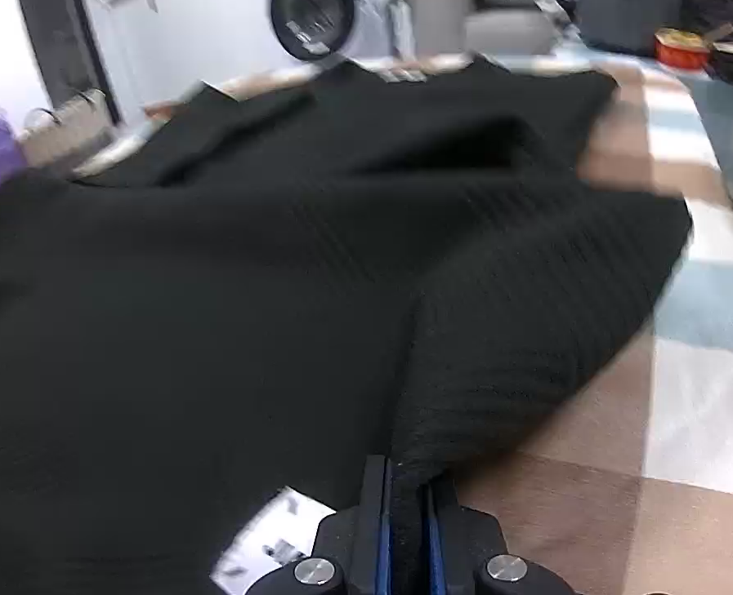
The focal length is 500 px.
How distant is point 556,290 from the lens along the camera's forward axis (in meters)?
0.152

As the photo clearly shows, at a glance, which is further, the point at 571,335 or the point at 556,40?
the point at 556,40

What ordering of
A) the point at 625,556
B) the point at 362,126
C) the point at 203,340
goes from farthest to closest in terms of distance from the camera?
the point at 362,126
the point at 203,340
the point at 625,556

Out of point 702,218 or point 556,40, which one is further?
point 556,40

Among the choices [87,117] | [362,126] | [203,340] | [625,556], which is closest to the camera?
[625,556]

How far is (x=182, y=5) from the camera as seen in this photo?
2540mm

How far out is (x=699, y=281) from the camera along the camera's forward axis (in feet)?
0.629

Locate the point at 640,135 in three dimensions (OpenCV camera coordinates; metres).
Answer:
(0.203, -0.128, 0.329)

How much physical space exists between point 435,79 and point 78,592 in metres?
0.505

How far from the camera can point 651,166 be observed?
0.283 meters

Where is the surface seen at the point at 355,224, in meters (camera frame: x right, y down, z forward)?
(-0.005, -0.033, 0.230)

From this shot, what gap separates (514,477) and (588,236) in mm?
86

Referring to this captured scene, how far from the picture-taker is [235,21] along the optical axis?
246.4cm

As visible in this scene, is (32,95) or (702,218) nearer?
(702,218)

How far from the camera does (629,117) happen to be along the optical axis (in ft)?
1.184

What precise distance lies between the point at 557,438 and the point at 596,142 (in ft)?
0.853

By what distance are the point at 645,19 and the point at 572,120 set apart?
1.024 metres

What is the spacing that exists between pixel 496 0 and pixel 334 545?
215.6 cm

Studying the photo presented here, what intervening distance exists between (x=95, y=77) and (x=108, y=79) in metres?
0.102

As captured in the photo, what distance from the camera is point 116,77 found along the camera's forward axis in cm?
308.7

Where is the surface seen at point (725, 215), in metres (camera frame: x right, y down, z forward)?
(0.198, -0.051, 0.229)

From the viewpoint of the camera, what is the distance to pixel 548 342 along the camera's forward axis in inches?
5.48

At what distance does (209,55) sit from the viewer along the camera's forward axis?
2700mm
